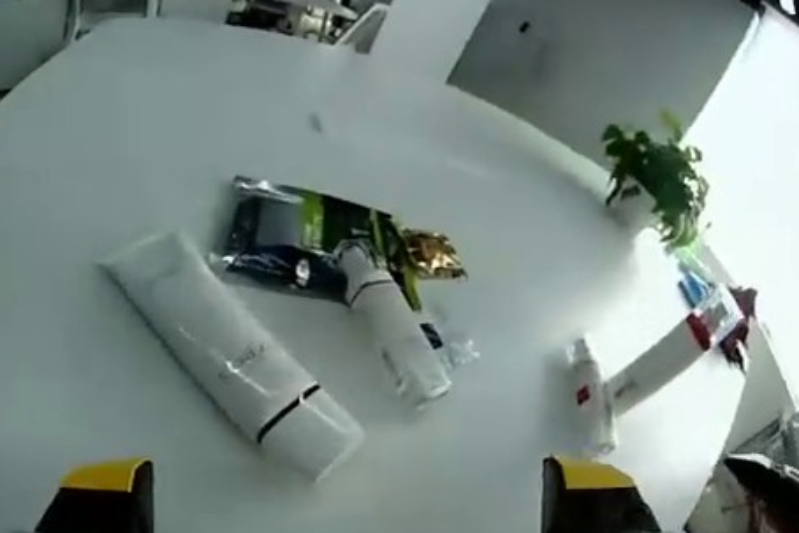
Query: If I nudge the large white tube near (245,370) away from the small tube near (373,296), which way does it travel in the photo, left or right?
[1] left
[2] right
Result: [1]
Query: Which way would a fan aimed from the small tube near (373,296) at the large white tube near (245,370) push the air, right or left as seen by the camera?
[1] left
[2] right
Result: [1]
